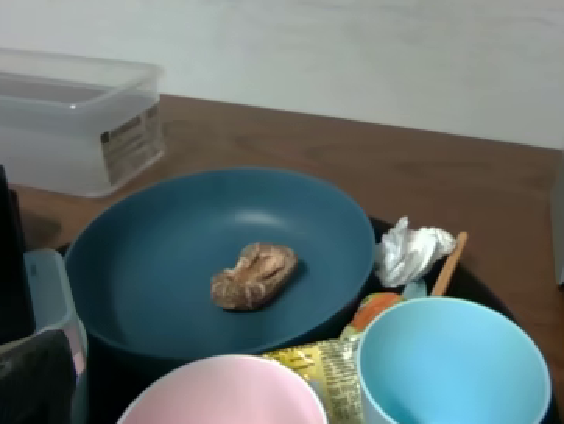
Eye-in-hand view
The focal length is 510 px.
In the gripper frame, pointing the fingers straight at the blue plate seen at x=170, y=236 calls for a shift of 12.8 cm left and 13.1 cm down.
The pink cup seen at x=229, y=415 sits 13.9 cm from the gripper's fingertips.
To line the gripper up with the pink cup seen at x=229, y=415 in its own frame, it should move 4.3 cm left and 10.5 cm down.
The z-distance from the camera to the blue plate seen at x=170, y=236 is 40.0 cm.
